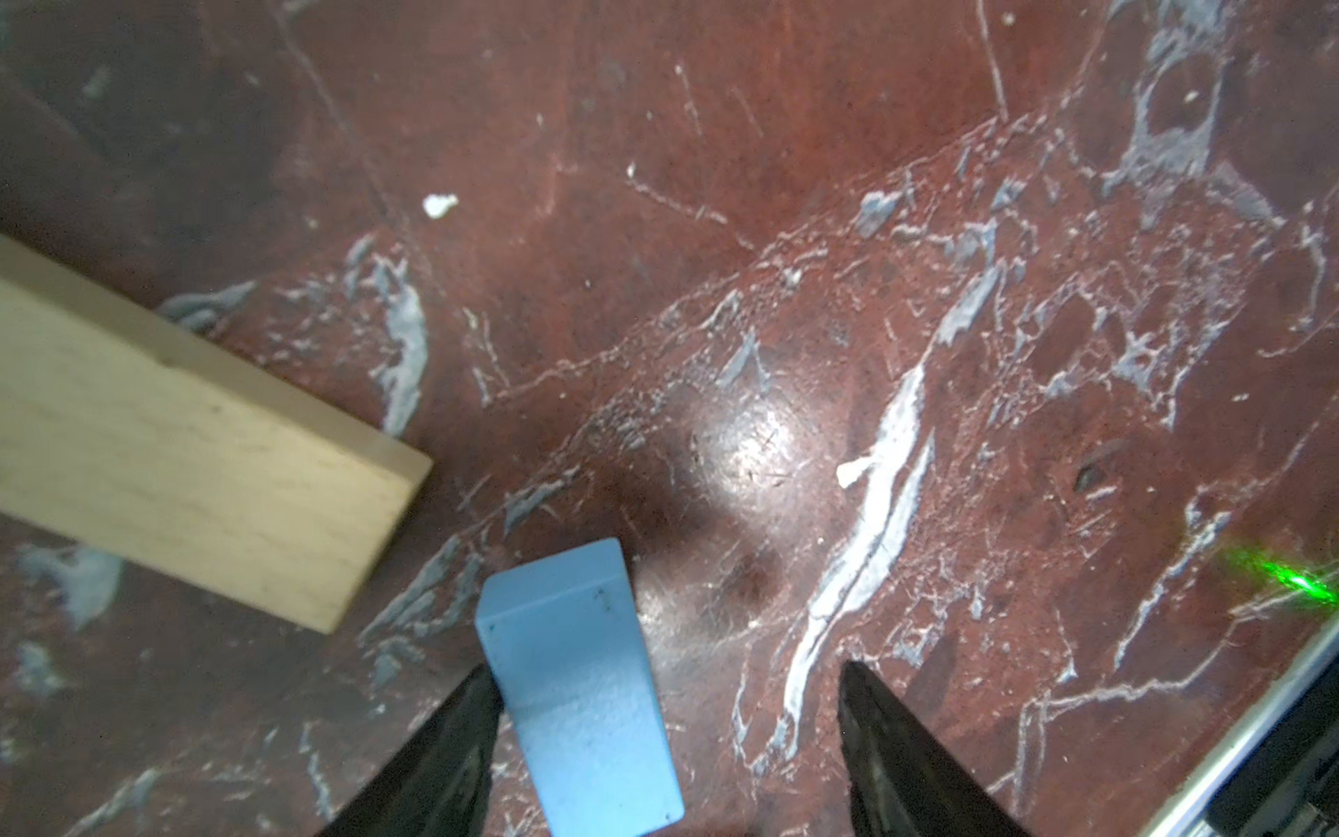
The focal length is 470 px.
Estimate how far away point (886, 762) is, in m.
0.075
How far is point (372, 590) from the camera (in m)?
0.095
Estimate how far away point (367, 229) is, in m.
0.081
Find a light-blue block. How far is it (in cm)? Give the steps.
Pixel: (555, 623)
Endpoints: (510, 716), (651, 679)
Apparent span = √((651 - 510)² + (716 - 679)²) = 146 px
Physical span ≈ 2.8 cm
Distance = focal length × physical span / apparent span = 470 × 2.8 / 146 = 9.0 cm
